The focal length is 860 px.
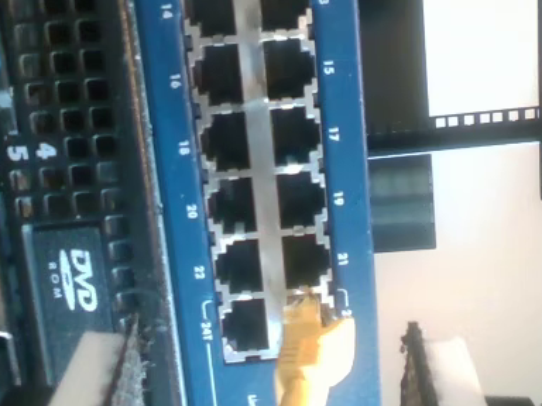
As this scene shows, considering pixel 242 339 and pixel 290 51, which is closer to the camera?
pixel 290 51

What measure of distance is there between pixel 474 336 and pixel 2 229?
2.95 meters

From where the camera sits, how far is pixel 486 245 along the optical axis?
291.8cm

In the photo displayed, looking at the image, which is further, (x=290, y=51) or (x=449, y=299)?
(x=449, y=299)

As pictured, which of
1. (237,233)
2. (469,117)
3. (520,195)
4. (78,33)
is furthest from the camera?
(520,195)

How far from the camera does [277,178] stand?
183 mm

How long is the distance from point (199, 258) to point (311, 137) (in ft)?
0.12

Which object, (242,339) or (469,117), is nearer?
(242,339)

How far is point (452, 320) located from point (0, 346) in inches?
114.82

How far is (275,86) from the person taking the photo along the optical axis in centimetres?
17.6

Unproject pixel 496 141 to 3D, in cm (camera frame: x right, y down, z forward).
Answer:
(23.1, -6.3, 88.2)

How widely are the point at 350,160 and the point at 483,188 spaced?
2.79m

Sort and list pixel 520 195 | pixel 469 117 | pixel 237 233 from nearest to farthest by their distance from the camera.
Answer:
pixel 237 233 → pixel 469 117 → pixel 520 195

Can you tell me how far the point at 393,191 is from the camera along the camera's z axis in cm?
291.7

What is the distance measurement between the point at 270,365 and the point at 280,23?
0.253 ft

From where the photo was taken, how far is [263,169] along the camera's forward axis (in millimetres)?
181

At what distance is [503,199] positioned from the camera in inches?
113.15

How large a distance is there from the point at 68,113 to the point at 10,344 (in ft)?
0.17

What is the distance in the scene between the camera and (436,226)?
9.615 feet

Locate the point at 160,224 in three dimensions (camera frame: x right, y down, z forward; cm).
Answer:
(-2.3, 0.5, 18.2)

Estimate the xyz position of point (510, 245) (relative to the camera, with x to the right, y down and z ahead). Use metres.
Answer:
(0.805, 0.144, 2.904)

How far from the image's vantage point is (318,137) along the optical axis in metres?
0.18

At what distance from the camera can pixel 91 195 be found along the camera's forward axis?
0.17 m
